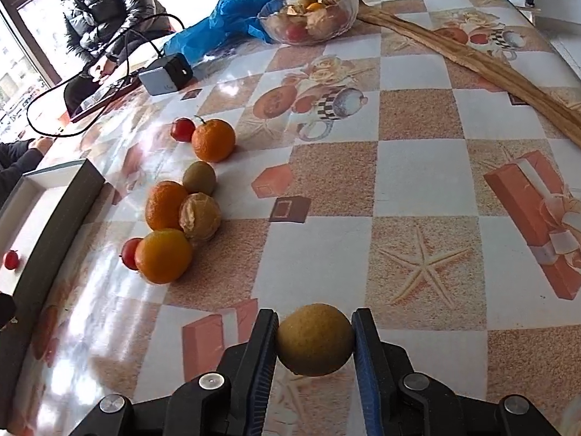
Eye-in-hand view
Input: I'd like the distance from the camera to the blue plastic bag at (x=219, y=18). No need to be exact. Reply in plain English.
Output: From the lens, the blue plastic bag at (x=219, y=18) is about 38 centimetres away.
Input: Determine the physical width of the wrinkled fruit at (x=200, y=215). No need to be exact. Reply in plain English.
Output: The true width of the wrinkled fruit at (x=200, y=215) is 3 centimetres.
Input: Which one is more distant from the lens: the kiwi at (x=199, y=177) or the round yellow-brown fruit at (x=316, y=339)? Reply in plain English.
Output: Comparing the round yellow-brown fruit at (x=316, y=339) and the kiwi at (x=199, y=177), the more distant object is the kiwi.
